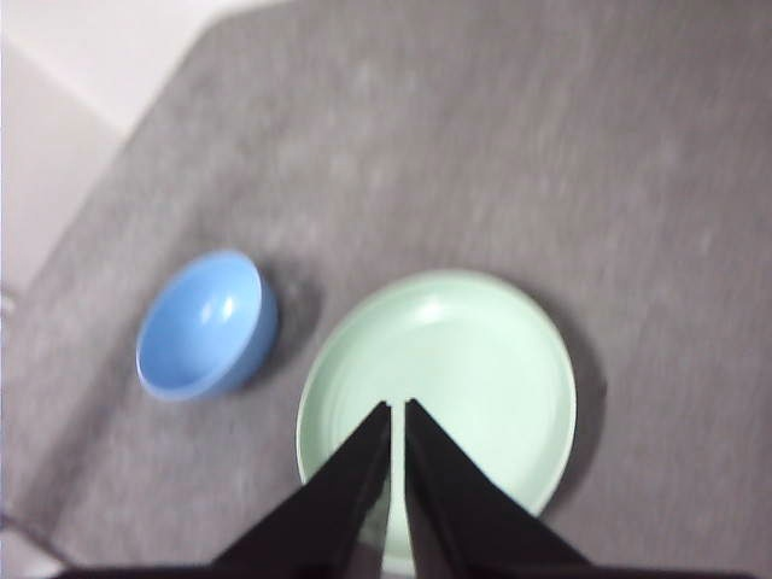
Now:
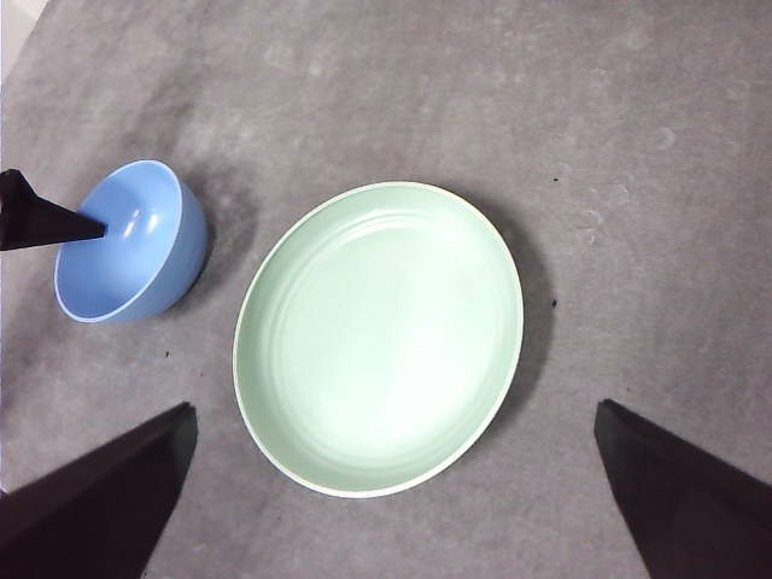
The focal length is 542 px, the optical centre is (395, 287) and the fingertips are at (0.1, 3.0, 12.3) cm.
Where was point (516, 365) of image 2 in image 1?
[571, 443]
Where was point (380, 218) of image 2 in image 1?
[435, 309]
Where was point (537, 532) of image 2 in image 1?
out of view
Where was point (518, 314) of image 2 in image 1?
[570, 395]
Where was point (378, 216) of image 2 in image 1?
[433, 307]
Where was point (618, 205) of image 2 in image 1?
[661, 301]
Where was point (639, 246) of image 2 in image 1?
[684, 338]
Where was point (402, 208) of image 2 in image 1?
[456, 300]
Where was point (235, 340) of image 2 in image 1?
[298, 418]
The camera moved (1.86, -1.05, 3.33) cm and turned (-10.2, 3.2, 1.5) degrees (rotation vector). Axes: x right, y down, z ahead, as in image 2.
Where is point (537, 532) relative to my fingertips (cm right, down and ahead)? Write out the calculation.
Same point in image 1: out of view, so can't triangulate
Depth ≈ 28.2 cm
Right of the camera ≈ 7.3 cm
Down from the camera ≈ 12.6 cm
From the fingertips = (right, down, depth) - fingertips = (7.3, 12.6, 28.2) - (0.1, 3.0, 12.3) = (7.2, 9.6, 15.9) cm
Would the fingertips close on that exact spot? no
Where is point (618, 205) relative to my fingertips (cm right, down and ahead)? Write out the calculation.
Same point in image 1: (661, 301)
Lens distortion: small
Without the rotation = (661, 301) rotated by (10.2, -3.2, -1.5) degrees = (626, 198)
Disparity in x = 626 - 618 = 8 px, too small to triangulate
Depth ≈ 32.3 cm
Right of the camera = (x - centre x) × depth / focal length = (618 - 395) × 32.3 / 542 = 13.3 cm
Down from the camera = (y - centre y) × depth / focal length = (205 - 287) × 32.3 / 542 = -4.9 cm
From the fingertips = (right, down, depth) - fingertips = (13.3, -4.9, 32.3) - (0.1, 3.0, 12.3) = (13.2, -7.9, 20.0) cm
Would the fingertips close on that exact spot? no
